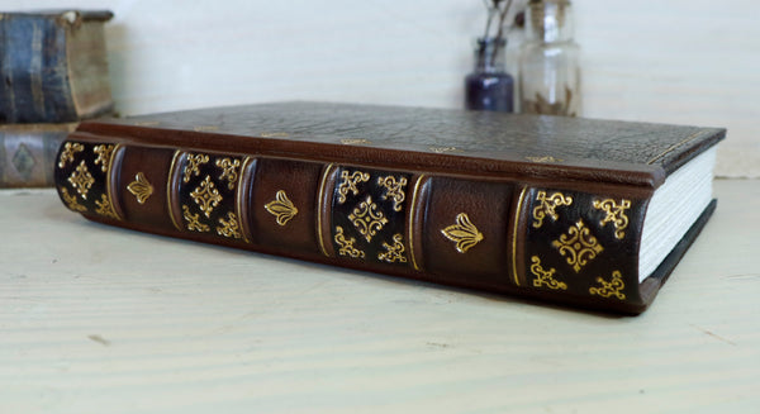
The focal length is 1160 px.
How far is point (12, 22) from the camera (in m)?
0.63
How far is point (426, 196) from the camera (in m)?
0.42
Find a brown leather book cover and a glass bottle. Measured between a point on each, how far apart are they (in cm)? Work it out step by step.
Brown leather book cover: at (411, 194), depth ~ 42.1 cm
Glass bottle: at (489, 79), depth ~ 65.3 cm
Offset across the image ~ 8.4 cm
Depth offset = 65.3 - 42.1 = 23.2 cm
Distance = sqrt(offset across the image**2 + depth offset**2) = sqrt(8.4**2 + 23.2**2) = 24.7 cm
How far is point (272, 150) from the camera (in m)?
0.46
